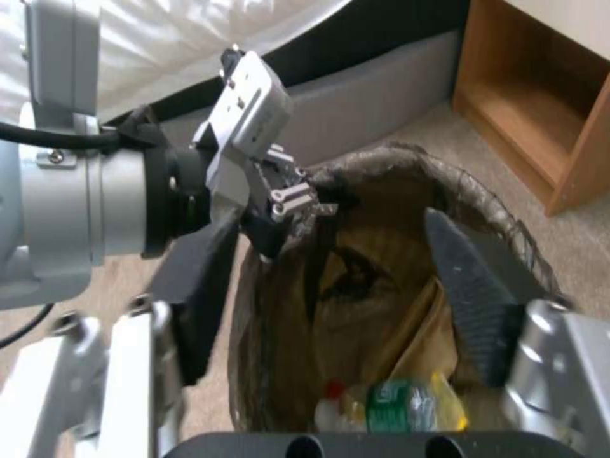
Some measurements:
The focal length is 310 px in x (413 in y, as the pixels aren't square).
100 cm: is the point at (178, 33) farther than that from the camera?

No

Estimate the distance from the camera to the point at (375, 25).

It's 79.5 cm away.

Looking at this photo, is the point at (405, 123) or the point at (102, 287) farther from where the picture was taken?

The farther one is the point at (405, 123).

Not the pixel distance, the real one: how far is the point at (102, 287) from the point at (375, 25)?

roughly 86.4 cm

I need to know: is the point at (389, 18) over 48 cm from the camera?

Yes

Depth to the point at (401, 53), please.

I'd estimate 86.2 cm.

